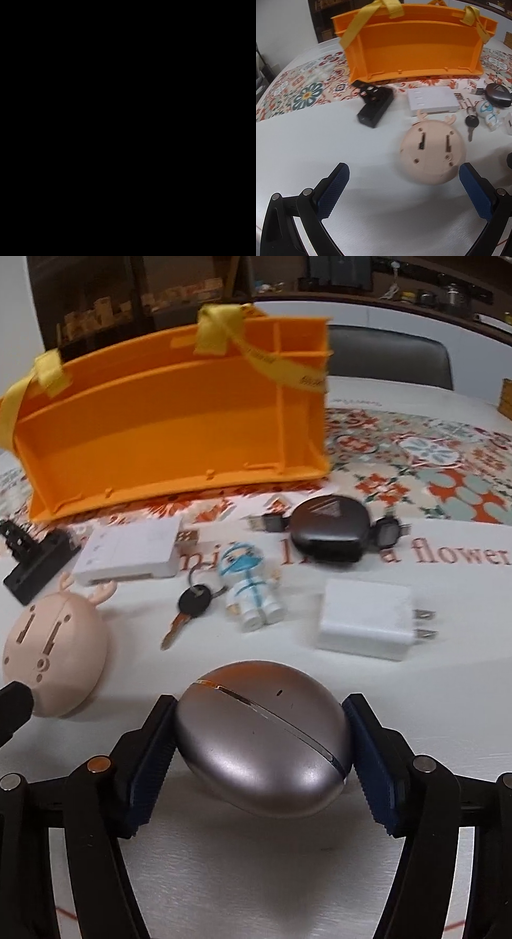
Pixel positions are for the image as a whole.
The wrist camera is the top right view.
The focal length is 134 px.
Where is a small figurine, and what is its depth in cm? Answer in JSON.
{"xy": [489, 113], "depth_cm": 17.3}
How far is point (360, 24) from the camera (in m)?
0.139
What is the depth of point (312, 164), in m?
0.150
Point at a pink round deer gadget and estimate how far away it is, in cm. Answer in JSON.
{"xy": [432, 152], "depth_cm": 12.5}
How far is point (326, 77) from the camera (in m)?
0.281
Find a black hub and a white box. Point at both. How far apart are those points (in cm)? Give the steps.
Black hub: pixel (375, 106), depth ≈ 17.9 cm
White box: pixel (432, 102), depth ≈ 19.0 cm
Gap across the image ≈ 8.0 cm
Depth gap = 19.0 - 17.9 = 1.1 cm
Total distance = √(gap across the image² + depth gap²) = √(8.0² + 1.1²) = 8.1 cm
